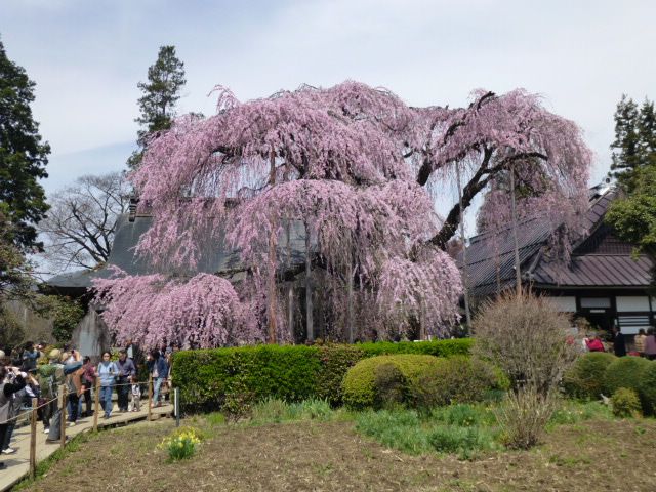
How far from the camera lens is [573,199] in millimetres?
18359

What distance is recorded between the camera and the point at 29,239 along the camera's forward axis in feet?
102

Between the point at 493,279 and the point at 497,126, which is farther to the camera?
the point at 493,279

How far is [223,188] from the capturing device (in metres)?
15.0

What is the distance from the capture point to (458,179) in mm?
18188

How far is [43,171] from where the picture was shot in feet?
107

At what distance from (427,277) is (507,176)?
6.62 meters

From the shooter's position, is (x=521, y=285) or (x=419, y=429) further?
(x=521, y=285)

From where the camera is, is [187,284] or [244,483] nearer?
[244,483]

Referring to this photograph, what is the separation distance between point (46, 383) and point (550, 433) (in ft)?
31.1

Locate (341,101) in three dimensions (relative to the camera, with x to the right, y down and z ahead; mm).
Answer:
(416, -4327, 17531)

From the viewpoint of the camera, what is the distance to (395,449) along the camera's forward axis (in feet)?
24.9

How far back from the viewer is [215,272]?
1656 cm

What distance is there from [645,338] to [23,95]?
3218cm

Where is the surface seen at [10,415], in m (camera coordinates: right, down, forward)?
(-4.76, 2.55, 8.76)

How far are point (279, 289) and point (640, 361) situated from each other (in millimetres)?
8501

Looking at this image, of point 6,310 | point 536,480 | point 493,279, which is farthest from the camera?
point 6,310

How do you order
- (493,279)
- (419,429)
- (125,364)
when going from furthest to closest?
(493,279) > (125,364) > (419,429)

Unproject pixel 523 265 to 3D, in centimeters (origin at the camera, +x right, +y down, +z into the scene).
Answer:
(712, 73, 2127)

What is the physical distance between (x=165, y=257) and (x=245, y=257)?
8.78 ft

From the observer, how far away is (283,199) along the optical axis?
13727 mm

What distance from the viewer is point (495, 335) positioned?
11547 millimetres

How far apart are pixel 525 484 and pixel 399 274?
26.4 ft
